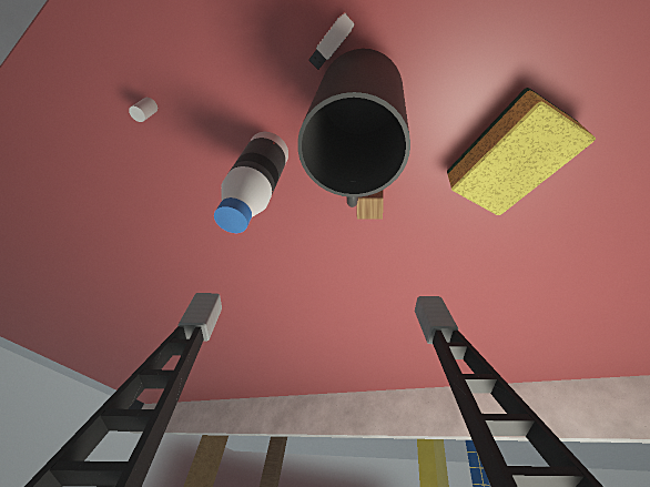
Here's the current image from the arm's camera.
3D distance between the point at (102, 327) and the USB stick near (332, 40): 34 inches.
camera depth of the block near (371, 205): 14 inches.
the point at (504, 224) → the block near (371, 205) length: 7 inches.
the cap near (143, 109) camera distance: 12 inches.
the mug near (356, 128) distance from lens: 12 inches.
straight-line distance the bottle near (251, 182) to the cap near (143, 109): 6 inches.
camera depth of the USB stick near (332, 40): 10 inches.
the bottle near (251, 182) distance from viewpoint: 11 inches.
